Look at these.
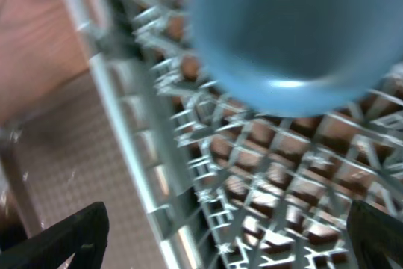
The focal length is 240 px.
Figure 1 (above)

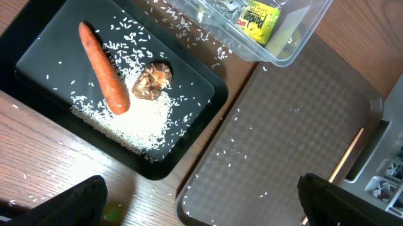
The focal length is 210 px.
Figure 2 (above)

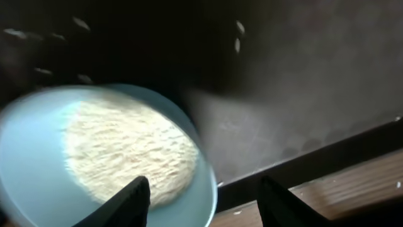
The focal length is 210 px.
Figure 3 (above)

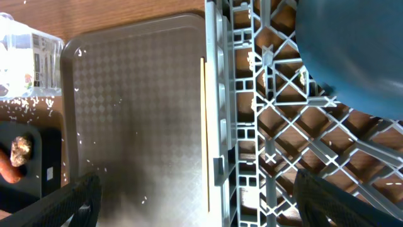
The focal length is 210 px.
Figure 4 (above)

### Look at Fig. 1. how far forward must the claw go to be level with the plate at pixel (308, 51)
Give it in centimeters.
roughly 11.3 cm

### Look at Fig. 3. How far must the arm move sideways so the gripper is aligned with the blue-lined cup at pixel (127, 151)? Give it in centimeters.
5.2 cm to the left

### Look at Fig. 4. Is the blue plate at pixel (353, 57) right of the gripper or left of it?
right

